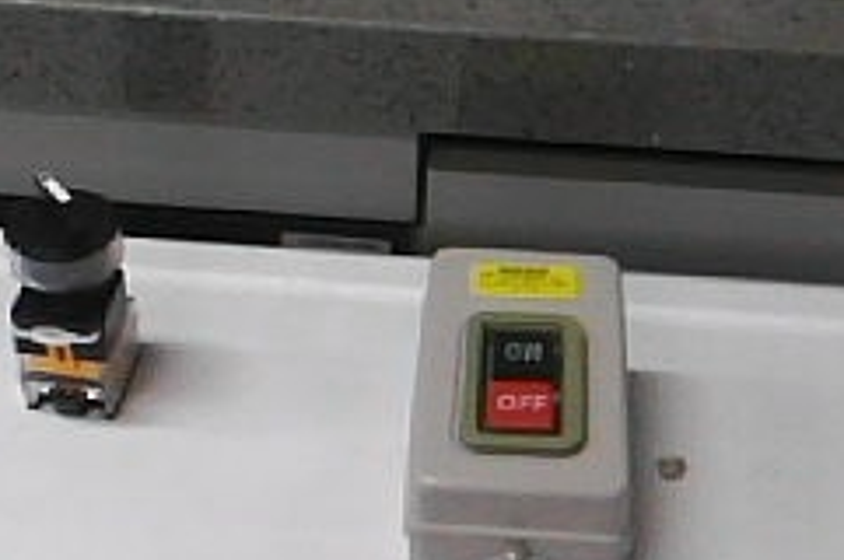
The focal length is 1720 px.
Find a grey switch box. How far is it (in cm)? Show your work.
Position in the image: (516, 474)
Opposite edges: (411, 432), (625, 432)
Span in the image = 625 - 411 = 214 px
True span ≈ 5.6 cm
Distance from the camera = focal length × true span / span in the image = 1720 × 5.6 / 214 = 45.0 cm
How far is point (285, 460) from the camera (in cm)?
51.7
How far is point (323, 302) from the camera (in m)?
0.575
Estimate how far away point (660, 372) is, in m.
0.545
